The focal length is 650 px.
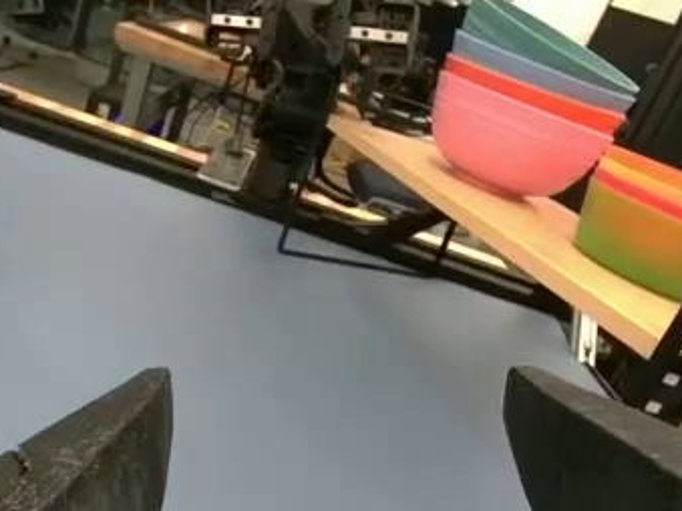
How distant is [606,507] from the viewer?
0.081 metres

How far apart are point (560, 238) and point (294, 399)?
218mm

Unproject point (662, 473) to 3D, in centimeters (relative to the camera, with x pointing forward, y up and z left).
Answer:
(7.1, -2.3, -3.4)

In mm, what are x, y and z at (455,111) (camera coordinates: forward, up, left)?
(542, 116, -91)

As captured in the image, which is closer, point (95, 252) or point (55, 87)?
point (95, 252)

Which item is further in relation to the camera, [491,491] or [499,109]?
[499,109]

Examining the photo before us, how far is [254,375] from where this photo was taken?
44.9cm

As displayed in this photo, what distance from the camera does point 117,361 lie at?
39.7 centimetres

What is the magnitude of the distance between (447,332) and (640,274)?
0.892 ft

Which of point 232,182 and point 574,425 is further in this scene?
point 232,182

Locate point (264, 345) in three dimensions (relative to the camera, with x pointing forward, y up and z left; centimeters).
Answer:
(49.2, -6.8, 5.9)

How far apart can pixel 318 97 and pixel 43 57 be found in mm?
3430

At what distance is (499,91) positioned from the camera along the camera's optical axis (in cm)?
51.6

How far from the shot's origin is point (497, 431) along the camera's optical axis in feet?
1.679

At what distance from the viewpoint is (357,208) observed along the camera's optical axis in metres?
0.831

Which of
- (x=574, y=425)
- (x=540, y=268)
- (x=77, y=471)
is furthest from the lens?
(x=540, y=268)

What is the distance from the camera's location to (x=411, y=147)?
637mm

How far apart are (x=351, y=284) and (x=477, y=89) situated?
9.87 inches

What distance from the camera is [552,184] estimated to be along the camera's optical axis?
555 mm

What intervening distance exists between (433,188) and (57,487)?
44.0 centimetres

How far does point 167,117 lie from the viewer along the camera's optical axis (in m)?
1.902

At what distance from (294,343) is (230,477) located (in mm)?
181

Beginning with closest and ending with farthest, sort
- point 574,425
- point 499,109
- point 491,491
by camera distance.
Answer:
point 574,425 → point 491,491 → point 499,109
